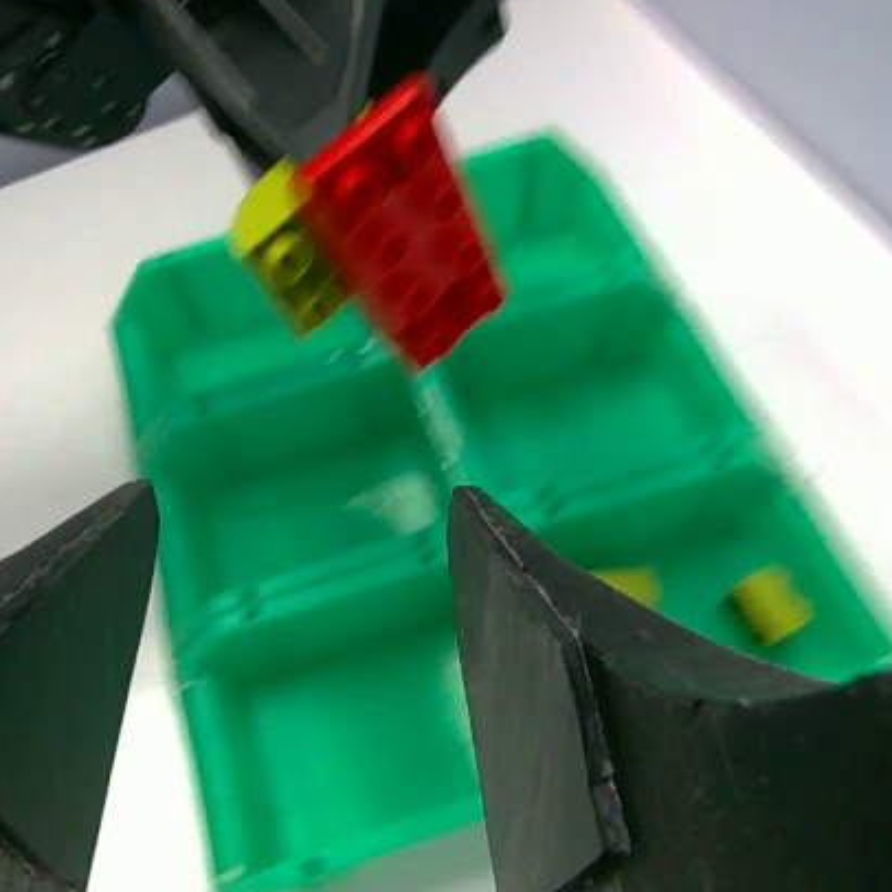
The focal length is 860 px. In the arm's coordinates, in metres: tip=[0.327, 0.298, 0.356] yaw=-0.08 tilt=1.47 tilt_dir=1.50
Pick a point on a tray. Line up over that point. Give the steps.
Tray: at (332, 866)
Spot straight below the gripper: (414, 810)
Error right in the image: about -0.031 m
Error up in the image: about -0.032 m
Image right, in the arm's axes = (cos(yaw), sin(yaw)) = (cos(-0.08), sin(-0.08)) = (0.997, -0.080)
Image up, in the arm's axes = (-sin(yaw), cos(yaw)) = (0.080, 0.997)
Move = error right * image right + error up * image up = -0.031 * (0.997, -0.080) + (-0.032) * (0.080, 0.997) = (-0.033, -0.029) m
Goal = tip + move = (0.327, 0.298) + (-0.033, -0.029) = (0.294, 0.269) m
Distance to move = sqrt((-0.033)^2 + (-0.029)^2) = 0.044 m
Already lined up (within 0.02 m)? 0.044 >= 0.02, so no
